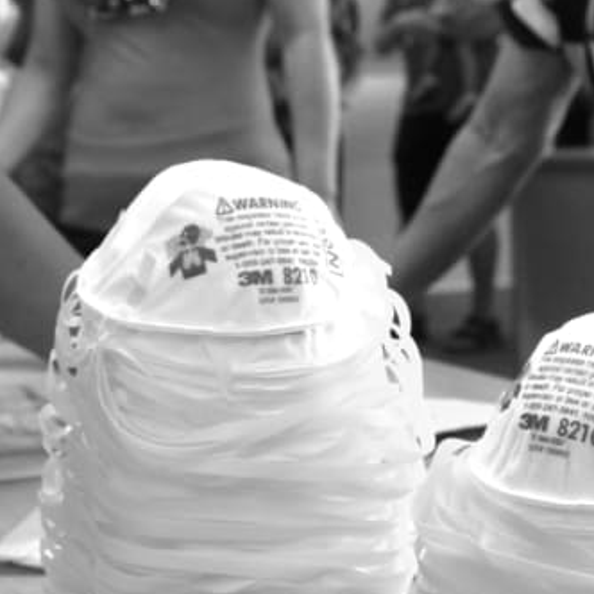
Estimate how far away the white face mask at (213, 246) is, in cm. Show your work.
Endpoints: (78, 270), (351, 297)
Actual span ≈ 10.9 cm
Span in pixels = sqrt((351 - 78)^2 + (297 - 270)^2) = 274 px
Focal length ≈ 1550 px
Depth = focal length * actual span / span in pixels = 1550 * 10.9 / 274 = 61.7 cm
